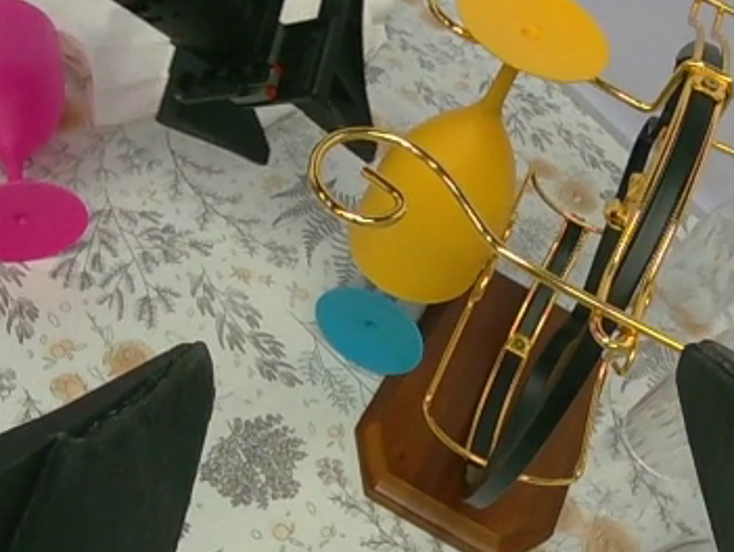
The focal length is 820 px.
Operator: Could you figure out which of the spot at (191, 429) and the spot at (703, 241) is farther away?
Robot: spot at (703, 241)
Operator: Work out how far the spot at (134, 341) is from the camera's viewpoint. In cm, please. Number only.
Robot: 52.2
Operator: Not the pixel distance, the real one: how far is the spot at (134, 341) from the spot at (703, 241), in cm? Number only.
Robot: 49.4
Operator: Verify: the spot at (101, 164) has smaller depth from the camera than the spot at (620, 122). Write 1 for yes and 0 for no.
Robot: 1
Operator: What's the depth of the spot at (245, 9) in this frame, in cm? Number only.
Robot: 44.7
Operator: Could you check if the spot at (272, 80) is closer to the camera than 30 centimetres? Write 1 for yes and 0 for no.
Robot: 0
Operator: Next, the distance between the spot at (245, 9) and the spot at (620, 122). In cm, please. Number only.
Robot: 49.1
